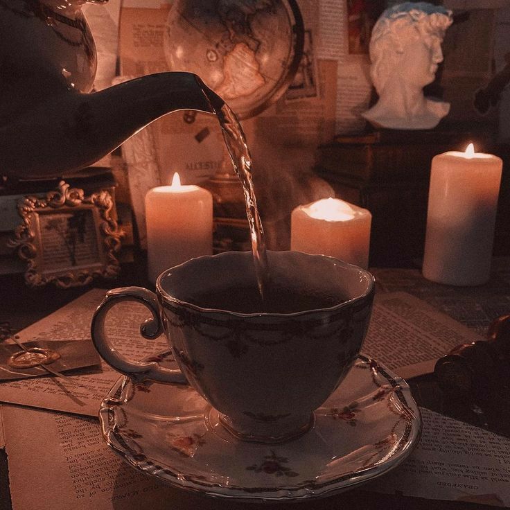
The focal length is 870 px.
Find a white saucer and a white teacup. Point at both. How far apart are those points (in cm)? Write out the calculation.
White saucer: pixel (262, 468), depth ~ 40.8 cm
White teacup: pixel (253, 341), depth ~ 40.3 cm
Gap in the image plane ~ 6.0 cm
Depth gap = 40.8 - 40.3 = 0.5 cm
Distance = sqrt(gap in the image plane**2 + depth gap**2) = sqrt(6.0**2 + 0.5**2) = 6.0 cm
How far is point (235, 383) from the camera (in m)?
0.416
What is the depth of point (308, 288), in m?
0.470
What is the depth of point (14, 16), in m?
0.431
